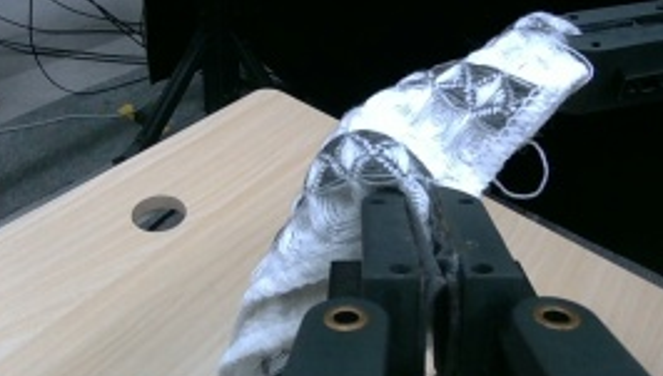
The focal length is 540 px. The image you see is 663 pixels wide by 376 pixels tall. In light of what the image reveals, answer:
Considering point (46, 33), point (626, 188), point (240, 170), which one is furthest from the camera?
point (46, 33)

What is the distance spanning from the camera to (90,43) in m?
1.953

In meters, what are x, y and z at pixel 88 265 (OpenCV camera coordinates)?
(-0.206, 0.066, 0.478)

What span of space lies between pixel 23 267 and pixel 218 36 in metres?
1.108

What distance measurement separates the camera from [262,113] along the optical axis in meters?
0.671

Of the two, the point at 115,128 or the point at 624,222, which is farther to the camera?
the point at 115,128

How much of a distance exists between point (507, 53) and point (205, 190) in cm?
45.3

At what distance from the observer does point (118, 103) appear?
1.719 meters

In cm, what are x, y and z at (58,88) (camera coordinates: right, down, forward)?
(-84.1, -30.9, 174.3)

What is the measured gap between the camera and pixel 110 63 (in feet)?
6.156

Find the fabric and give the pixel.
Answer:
[395, 160]

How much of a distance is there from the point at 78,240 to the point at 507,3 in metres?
0.853

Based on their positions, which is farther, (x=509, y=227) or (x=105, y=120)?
(x=105, y=120)

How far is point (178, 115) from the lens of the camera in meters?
1.680

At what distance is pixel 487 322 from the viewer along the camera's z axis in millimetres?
69

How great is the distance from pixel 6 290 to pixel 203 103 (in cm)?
133.4

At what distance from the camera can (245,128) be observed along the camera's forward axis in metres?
0.644

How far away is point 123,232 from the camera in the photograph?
50.8 cm
